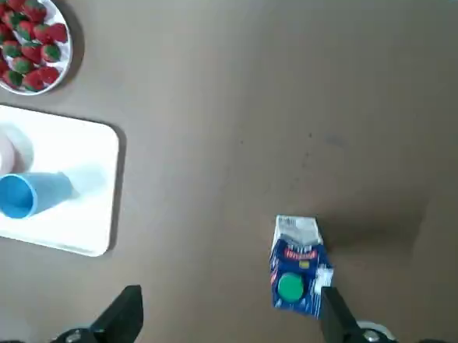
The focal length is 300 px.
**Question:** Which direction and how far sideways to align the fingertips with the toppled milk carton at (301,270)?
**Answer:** Right: 7.4 cm

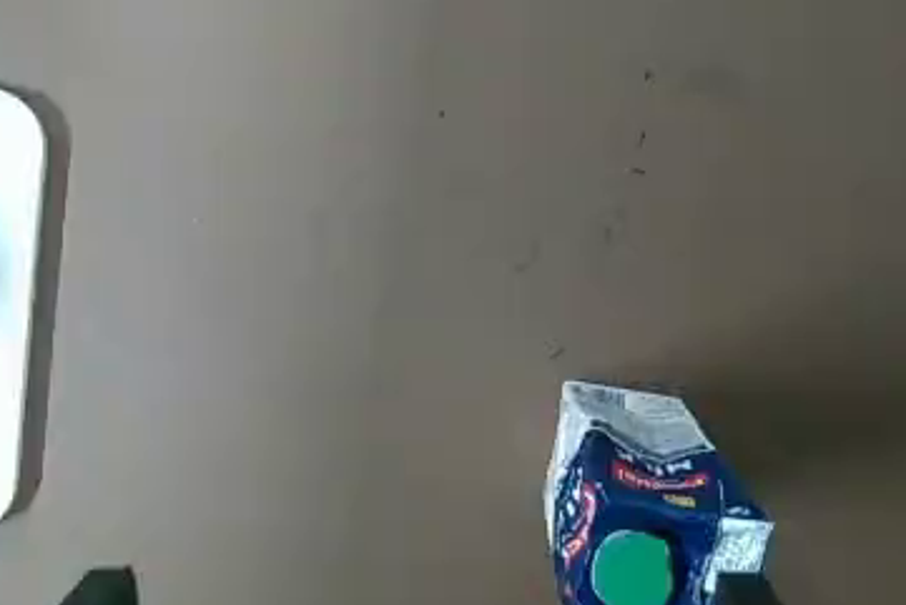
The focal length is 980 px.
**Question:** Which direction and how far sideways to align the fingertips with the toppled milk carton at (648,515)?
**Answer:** Right: 7.2 cm

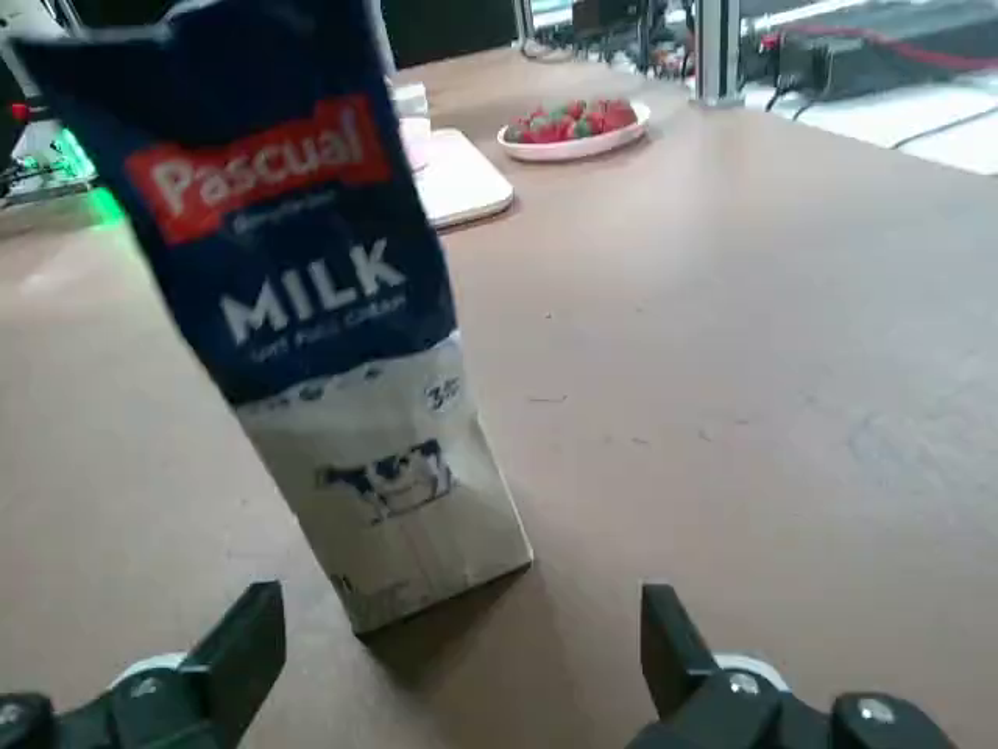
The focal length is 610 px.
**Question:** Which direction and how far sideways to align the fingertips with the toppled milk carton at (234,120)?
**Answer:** Left: 5.0 cm

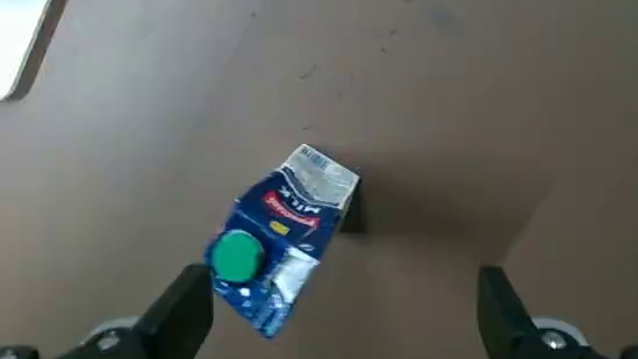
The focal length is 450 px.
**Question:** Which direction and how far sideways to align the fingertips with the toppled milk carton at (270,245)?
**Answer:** Left: 6.0 cm

